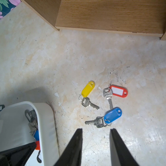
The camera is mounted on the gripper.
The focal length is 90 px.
- Of the two, point [149, 128] and point [117, 44], which is closest to the camera?
- Point [149, 128]
- How far back from the lens is the table at [158, 100]? Roughly is fine.
- Around 19 cm
- Is the camera closer to point [99, 90] than to point [62, 91]?
- Yes
- Camera-to-point [25, 74] range? Roughly is fine.
- Around 37 cm
